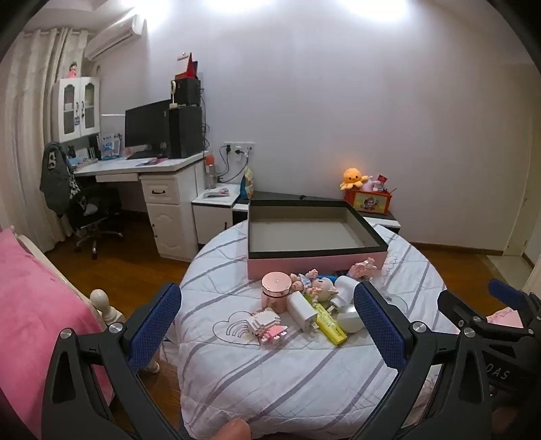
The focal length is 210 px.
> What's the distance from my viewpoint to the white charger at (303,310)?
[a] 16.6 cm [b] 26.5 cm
b
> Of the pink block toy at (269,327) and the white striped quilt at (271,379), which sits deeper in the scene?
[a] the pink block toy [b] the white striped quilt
a
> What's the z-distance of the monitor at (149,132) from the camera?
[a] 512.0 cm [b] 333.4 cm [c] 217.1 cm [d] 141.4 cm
d
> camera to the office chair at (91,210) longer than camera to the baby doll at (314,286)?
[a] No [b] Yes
b
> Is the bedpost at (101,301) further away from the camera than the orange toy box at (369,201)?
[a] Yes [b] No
b
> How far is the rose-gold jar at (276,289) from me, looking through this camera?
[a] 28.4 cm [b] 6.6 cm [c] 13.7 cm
a
